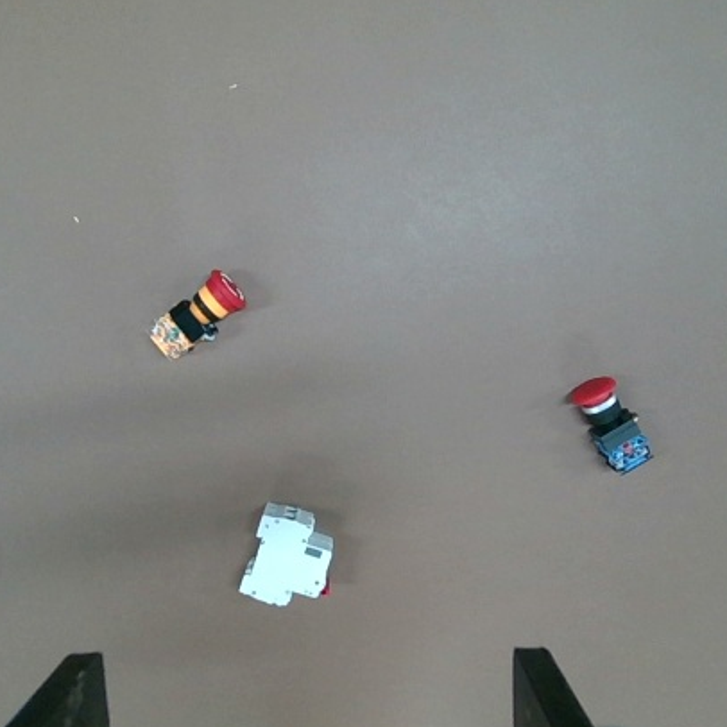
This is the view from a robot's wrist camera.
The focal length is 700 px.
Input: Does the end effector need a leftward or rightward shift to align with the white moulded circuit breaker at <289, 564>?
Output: left
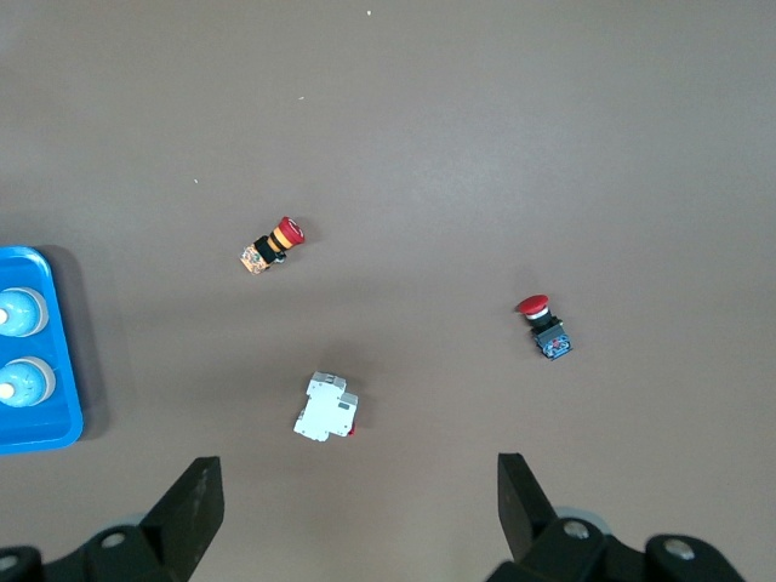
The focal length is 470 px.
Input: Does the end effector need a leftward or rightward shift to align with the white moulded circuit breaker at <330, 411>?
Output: left
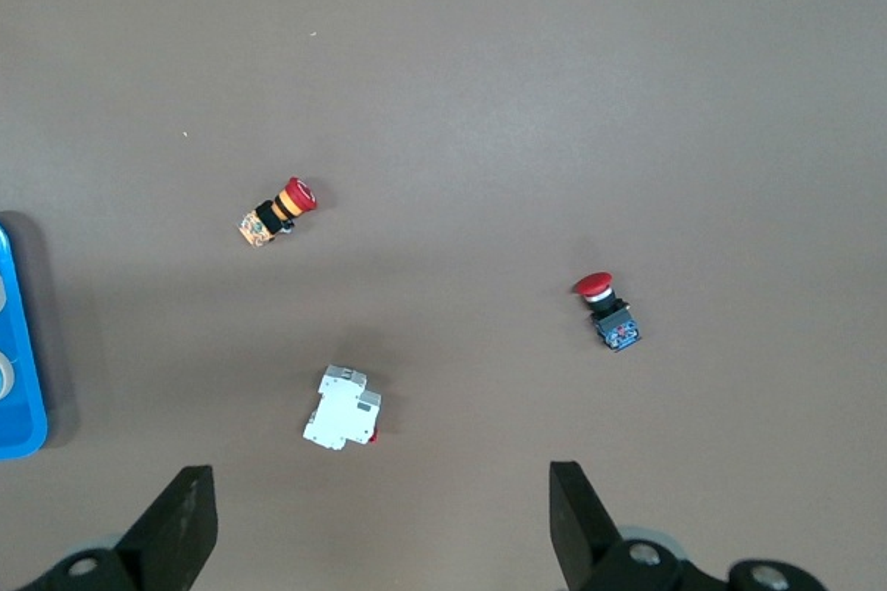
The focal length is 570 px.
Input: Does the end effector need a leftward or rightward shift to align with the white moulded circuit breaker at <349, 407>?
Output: left
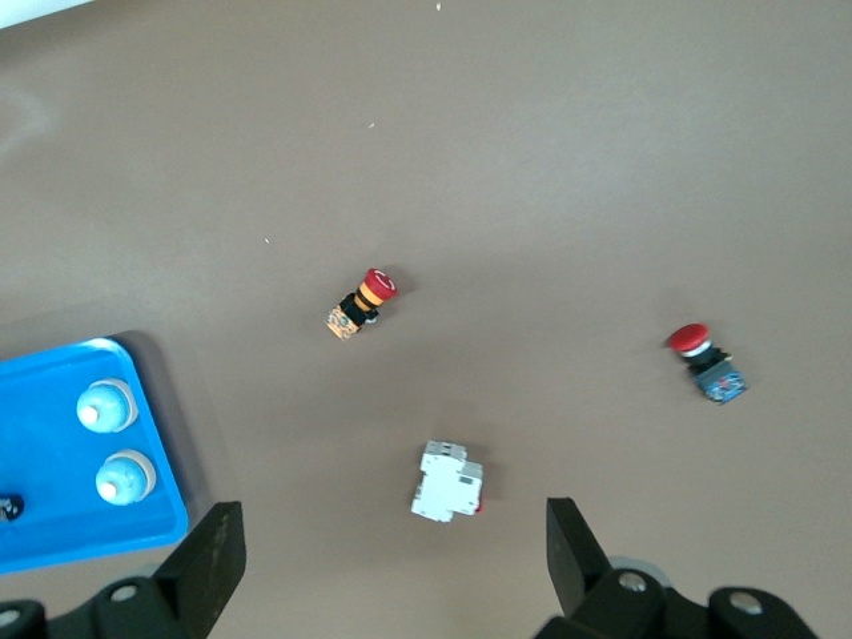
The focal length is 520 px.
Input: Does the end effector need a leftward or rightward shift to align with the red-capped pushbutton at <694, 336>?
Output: right
